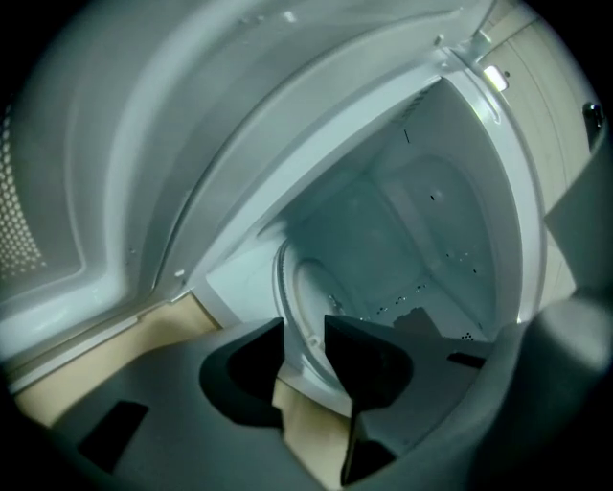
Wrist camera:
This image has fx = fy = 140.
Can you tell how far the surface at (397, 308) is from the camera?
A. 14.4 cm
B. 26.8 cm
B

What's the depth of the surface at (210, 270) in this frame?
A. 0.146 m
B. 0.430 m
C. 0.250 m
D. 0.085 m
D

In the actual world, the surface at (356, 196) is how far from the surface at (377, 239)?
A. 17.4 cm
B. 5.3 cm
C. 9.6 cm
C

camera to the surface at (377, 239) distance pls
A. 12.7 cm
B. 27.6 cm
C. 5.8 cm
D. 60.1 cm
B

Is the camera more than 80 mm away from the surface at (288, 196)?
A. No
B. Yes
A

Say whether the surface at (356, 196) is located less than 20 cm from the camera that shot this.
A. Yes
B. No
B

